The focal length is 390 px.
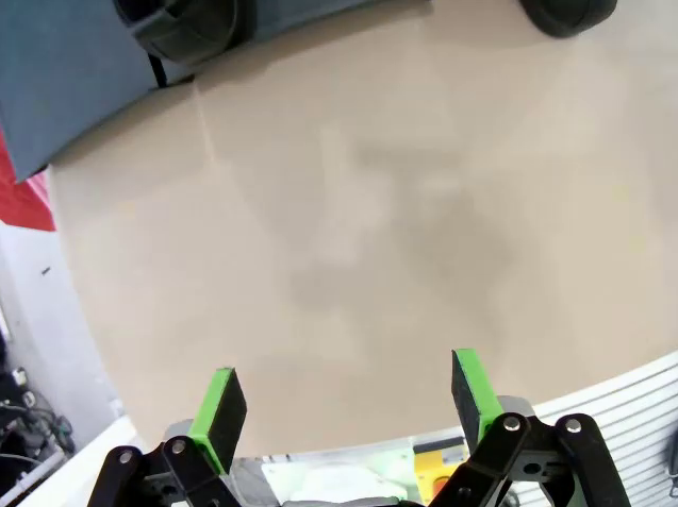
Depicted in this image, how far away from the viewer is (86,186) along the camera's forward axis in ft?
1.179

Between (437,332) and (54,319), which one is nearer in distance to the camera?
(437,332)

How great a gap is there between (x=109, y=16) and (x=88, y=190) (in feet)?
0.646

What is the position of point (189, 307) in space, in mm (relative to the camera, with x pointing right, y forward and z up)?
(-148, 362, -54)

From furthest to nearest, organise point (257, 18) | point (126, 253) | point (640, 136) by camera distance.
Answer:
1. point (126, 253)
2. point (640, 136)
3. point (257, 18)

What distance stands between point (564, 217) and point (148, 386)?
0.465m

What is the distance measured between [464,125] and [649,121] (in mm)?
187

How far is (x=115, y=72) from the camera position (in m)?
0.257

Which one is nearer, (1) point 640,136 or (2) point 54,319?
(1) point 640,136

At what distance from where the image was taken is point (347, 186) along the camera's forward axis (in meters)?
0.316

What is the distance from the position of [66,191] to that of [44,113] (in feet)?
0.384

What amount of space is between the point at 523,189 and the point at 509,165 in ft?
0.077

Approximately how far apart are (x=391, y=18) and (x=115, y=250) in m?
0.354

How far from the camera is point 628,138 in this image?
0.867ft

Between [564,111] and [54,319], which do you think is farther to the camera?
[54,319]

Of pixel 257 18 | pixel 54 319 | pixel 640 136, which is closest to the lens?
pixel 257 18

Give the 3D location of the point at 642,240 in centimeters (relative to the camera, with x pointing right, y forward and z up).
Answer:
(28.0, 27.8, 1.3)

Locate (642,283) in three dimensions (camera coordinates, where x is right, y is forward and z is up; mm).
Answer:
(287, 284, -27)

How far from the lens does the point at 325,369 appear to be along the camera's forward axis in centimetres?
35.0

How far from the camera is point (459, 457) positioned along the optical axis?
17.65 inches

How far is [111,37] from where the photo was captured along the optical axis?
0.802 ft

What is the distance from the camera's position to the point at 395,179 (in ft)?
1.011

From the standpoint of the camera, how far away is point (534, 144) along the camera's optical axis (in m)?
0.283
